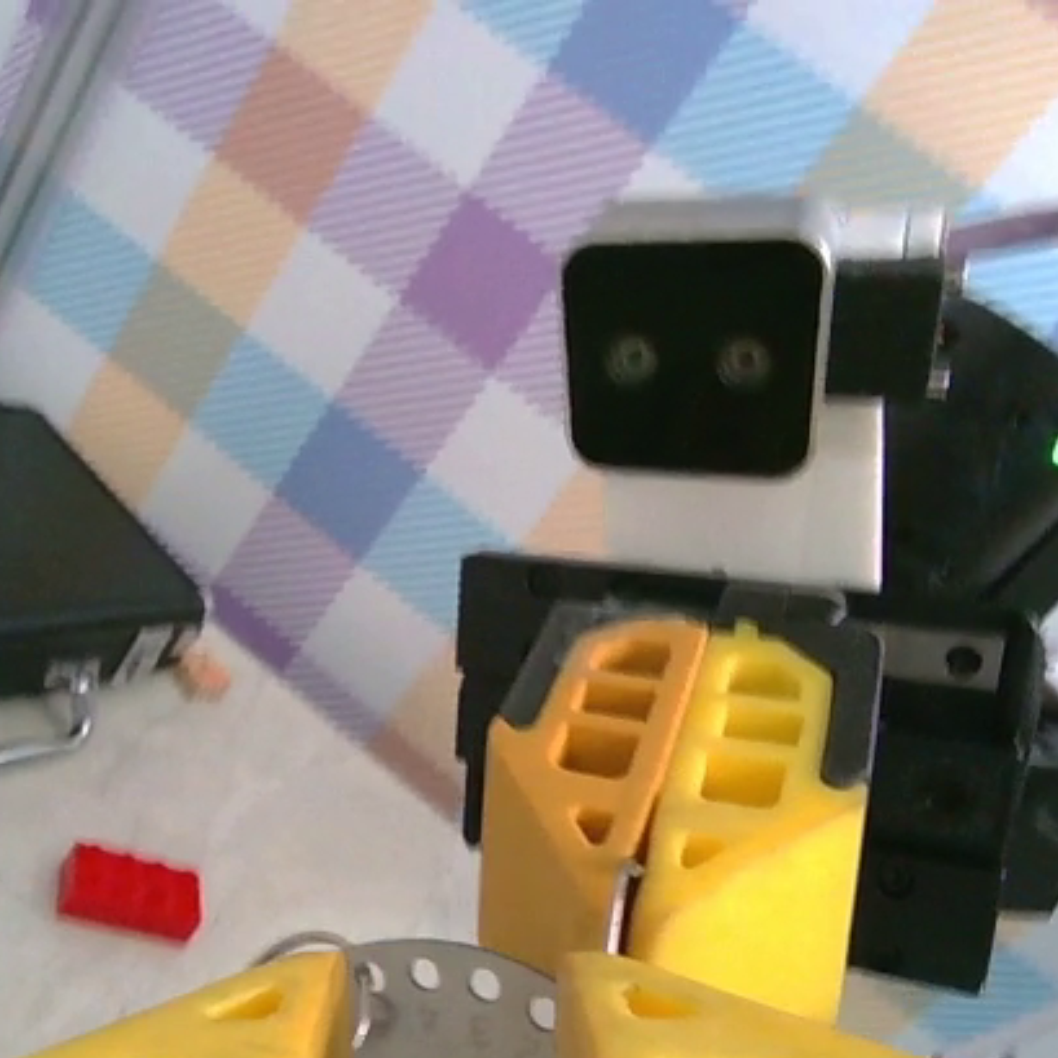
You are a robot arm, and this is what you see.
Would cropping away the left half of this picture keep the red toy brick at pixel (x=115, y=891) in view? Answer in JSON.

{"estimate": "no"}

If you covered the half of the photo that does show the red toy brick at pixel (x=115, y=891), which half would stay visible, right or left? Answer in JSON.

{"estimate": "right"}

